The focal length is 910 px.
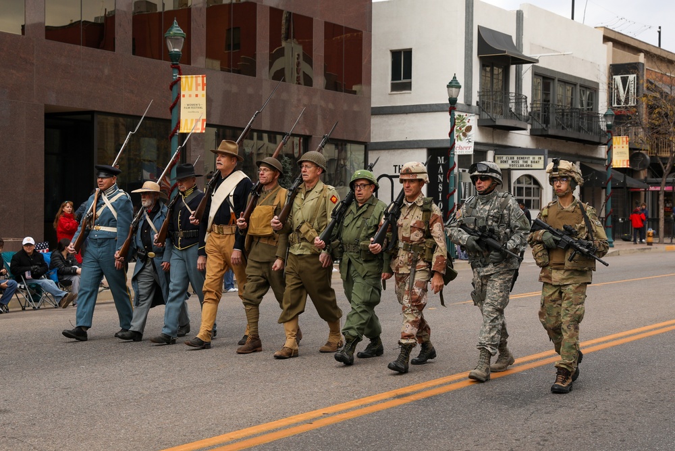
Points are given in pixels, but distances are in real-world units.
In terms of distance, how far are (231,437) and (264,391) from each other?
141 cm

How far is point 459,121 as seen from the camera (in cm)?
2491

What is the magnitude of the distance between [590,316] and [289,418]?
695 centimetres

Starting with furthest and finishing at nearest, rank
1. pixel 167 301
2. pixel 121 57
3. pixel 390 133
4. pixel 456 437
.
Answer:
pixel 390 133
pixel 121 57
pixel 167 301
pixel 456 437

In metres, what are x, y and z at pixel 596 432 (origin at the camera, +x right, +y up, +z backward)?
(1.81, -1.44, -6.34)

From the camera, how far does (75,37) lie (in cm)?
2048

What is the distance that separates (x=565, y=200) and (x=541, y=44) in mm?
32721

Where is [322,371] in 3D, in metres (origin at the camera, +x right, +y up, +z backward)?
(-0.14, -1.36, -8.44)

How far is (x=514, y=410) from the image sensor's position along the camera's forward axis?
22.7ft

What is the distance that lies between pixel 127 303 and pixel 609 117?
26.8m

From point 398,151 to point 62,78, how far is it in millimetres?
17298

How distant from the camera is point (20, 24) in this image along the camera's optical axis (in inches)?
765

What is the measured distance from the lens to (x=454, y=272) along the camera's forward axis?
27.8 feet

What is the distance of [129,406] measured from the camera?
23.2 ft

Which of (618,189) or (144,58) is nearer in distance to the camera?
(144,58)

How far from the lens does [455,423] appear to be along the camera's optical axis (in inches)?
257

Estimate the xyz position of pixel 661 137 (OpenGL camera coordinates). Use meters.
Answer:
(14.82, 4.01, -41.44)

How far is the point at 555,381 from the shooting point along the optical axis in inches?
311

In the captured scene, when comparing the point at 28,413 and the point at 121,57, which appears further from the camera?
the point at 121,57

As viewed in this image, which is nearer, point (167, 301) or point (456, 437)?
point (456, 437)

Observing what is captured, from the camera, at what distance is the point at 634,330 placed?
1122cm

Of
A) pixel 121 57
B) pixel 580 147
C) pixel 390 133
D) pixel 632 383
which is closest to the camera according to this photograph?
pixel 632 383

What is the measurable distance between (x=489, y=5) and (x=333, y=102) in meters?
10.7
